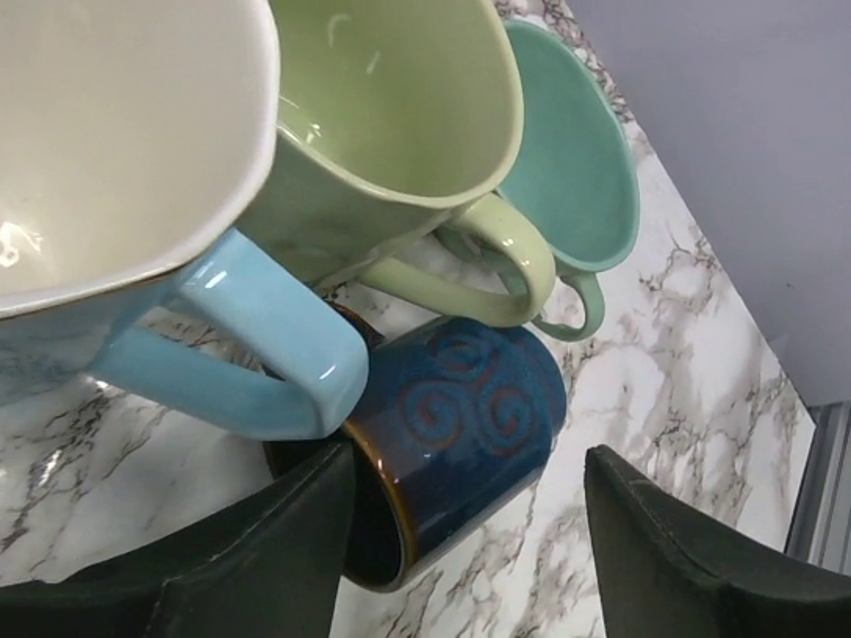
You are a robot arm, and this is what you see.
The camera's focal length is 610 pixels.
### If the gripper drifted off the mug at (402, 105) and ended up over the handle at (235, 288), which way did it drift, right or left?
left

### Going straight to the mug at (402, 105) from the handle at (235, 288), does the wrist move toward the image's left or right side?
right

